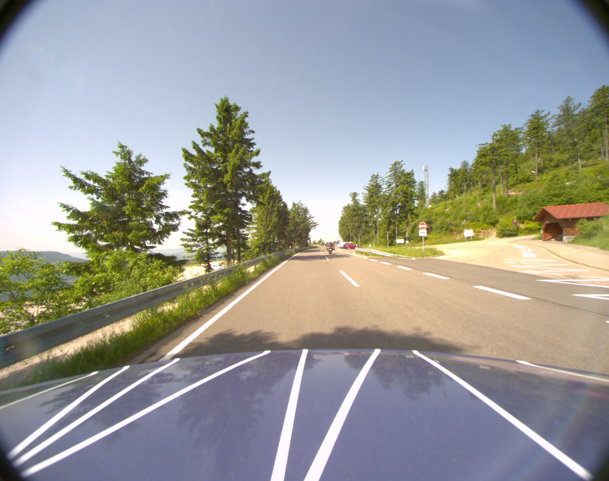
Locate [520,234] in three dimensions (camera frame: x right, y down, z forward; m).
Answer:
(39.57, -1.59, 39.38)

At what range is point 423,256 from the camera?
19.8 metres

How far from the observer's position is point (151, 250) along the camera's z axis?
10.7 metres

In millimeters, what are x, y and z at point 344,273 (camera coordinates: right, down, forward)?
(2032, 1577, 11185)

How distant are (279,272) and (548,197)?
54.8 metres

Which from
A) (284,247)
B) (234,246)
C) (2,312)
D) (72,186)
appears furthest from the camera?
(284,247)

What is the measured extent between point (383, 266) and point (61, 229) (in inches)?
591

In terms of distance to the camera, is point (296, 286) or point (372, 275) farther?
point (372, 275)

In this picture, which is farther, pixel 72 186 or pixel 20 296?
pixel 72 186

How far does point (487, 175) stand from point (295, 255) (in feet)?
160

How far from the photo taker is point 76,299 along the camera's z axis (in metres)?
7.30

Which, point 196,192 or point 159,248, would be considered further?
point 196,192

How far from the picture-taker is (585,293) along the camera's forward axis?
19.5 feet

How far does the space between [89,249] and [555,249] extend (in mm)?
30625

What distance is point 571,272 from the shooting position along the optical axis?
8.86 meters

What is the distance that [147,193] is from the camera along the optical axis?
8.84m

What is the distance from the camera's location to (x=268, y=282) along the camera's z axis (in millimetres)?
9197

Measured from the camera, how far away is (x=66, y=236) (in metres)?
7.88

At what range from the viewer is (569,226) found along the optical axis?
918 inches

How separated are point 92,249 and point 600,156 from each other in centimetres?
12183

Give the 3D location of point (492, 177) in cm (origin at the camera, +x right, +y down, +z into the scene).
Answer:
(4097, -1435, 4687)

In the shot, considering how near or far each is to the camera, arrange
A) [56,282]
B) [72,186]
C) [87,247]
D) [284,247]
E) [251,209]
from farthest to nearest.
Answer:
1. [284,247]
2. [251,209]
3. [87,247]
4. [72,186]
5. [56,282]

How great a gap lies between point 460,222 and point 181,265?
55172 mm
